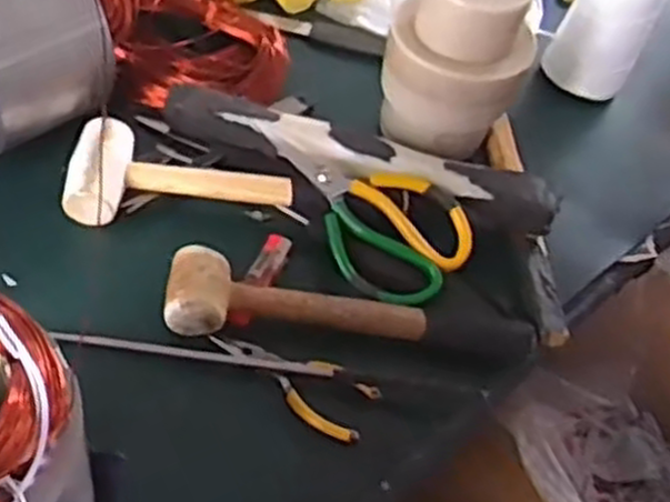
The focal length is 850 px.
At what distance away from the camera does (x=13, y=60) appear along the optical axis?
0.596 metres

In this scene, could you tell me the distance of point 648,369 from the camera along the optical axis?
4.079 feet

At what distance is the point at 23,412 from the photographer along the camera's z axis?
13.81 inches

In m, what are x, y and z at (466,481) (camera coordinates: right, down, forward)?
(0.159, 0.288, 1.080)

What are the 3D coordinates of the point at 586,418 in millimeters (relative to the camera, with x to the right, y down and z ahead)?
(346, 236, 1242)

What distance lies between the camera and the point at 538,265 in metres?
0.676

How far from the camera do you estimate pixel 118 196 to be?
2.097ft

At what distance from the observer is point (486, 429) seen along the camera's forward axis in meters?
0.999

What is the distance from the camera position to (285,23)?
0.865 metres

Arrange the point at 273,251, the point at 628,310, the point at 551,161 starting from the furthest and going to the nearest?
1. the point at 628,310
2. the point at 551,161
3. the point at 273,251

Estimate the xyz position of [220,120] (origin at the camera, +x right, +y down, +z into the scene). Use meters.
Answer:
(-0.096, -0.107, 0.700)

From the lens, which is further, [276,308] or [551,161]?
[551,161]

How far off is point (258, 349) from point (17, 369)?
9.86 inches

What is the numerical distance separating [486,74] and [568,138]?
21.5 cm

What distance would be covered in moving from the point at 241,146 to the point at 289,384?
22.2 centimetres

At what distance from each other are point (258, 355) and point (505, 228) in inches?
8.79

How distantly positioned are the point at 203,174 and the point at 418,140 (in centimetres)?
18.9

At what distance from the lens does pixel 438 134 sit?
72.1cm

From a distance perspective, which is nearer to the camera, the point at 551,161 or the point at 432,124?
the point at 432,124

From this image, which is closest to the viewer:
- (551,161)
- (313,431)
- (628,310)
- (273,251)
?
(313,431)

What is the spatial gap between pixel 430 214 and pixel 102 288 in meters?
0.255

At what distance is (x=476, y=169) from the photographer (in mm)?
689

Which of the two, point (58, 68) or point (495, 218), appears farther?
point (495, 218)
